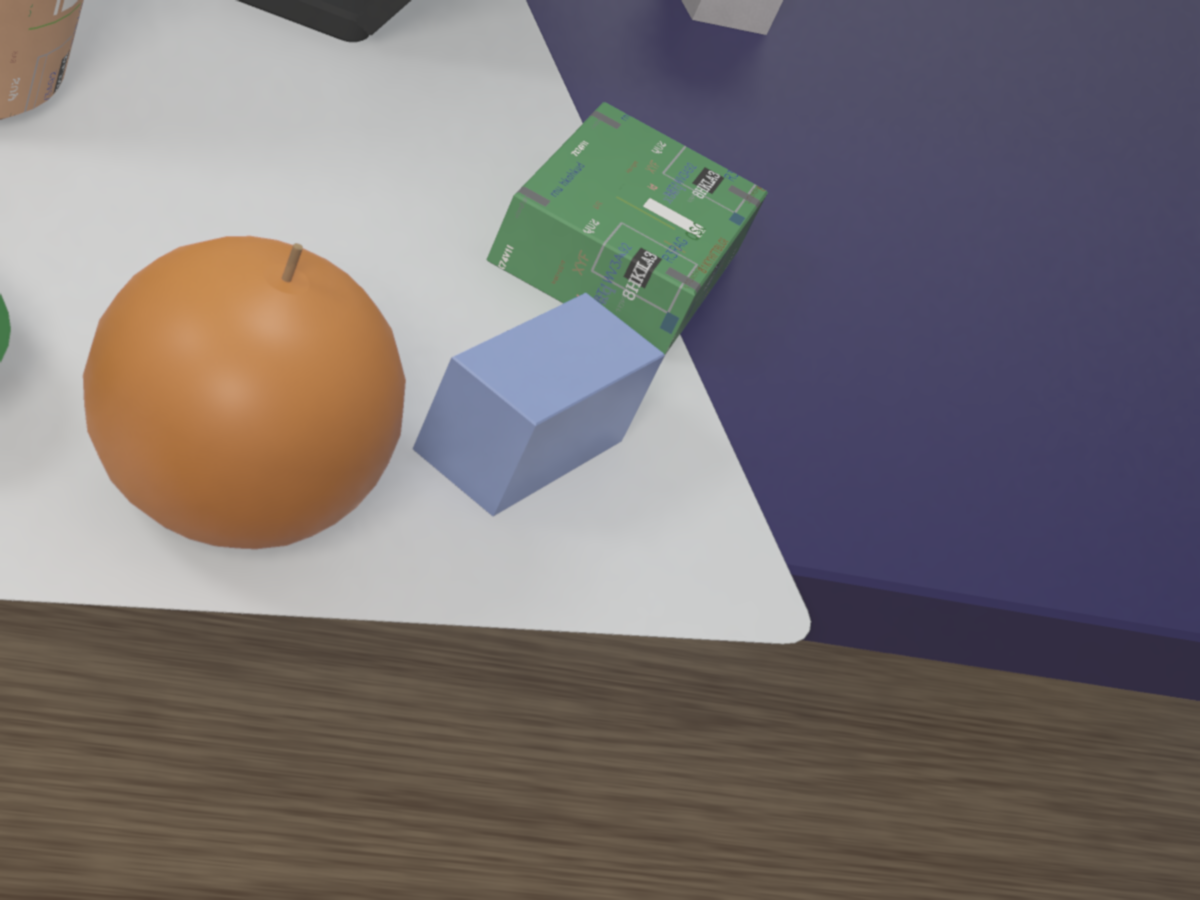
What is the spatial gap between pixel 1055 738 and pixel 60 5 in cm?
132.2

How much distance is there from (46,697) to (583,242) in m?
0.848

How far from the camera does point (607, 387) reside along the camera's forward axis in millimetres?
601

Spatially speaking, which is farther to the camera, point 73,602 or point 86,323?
point 86,323

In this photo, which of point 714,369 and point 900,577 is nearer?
point 900,577

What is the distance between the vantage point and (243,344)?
1.637 ft

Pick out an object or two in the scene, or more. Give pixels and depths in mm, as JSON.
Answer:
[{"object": "block", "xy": [536, 402], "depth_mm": 582}]

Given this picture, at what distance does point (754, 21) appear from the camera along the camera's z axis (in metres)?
0.897

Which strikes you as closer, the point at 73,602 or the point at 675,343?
the point at 73,602

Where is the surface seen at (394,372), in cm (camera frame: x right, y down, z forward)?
(-5.1, -1.9, 52.6)

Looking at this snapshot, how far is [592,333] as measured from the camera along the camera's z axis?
2.026ft

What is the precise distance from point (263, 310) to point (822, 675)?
1.265 metres

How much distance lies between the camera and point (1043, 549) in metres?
0.687

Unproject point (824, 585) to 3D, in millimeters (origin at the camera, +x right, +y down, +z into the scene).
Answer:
(68, 41, 636)

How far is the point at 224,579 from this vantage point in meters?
0.537

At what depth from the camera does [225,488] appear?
50.4cm

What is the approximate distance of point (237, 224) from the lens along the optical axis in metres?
0.655

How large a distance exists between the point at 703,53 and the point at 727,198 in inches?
6.40
